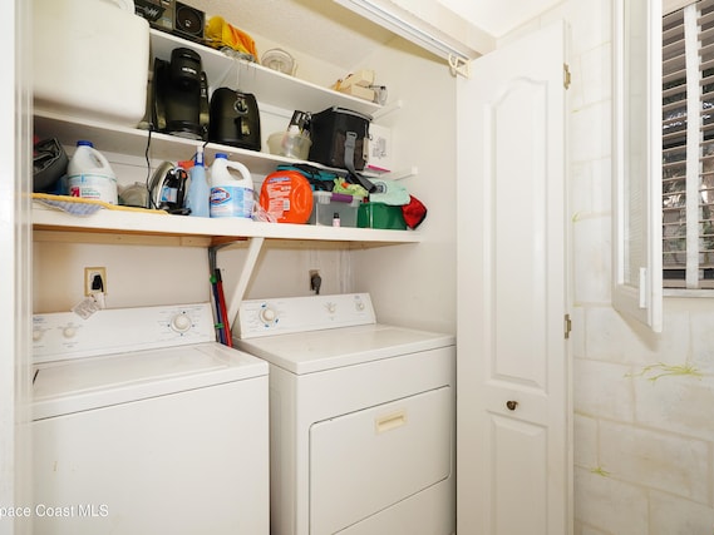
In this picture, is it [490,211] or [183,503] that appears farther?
[490,211]

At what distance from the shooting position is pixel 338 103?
2116 millimetres

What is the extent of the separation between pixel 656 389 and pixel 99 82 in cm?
225

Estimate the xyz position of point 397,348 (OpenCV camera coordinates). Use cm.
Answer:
(17, 36, 161)

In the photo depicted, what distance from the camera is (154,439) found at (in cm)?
106

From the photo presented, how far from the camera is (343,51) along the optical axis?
7.66 ft

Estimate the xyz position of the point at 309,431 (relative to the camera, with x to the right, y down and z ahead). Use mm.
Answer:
(-179, 606, 1326)

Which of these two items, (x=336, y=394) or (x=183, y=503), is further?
(x=336, y=394)

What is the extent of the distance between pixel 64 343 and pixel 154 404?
1.85 ft

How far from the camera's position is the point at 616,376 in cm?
148

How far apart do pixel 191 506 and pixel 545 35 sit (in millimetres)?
2151

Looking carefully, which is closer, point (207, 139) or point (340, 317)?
point (207, 139)

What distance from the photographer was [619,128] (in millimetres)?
1357

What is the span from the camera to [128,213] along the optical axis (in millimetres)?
1198

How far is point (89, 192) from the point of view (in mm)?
1212

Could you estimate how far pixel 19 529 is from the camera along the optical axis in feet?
2.18

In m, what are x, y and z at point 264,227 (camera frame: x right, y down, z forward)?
(-0.40, -0.17, 1.52)

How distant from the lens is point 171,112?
150cm

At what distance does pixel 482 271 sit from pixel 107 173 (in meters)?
1.56

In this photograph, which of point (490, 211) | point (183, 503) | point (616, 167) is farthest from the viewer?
point (490, 211)

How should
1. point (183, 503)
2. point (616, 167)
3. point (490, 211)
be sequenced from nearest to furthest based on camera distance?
point (183, 503), point (616, 167), point (490, 211)

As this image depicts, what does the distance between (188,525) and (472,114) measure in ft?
6.36

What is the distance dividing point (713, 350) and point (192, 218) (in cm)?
189
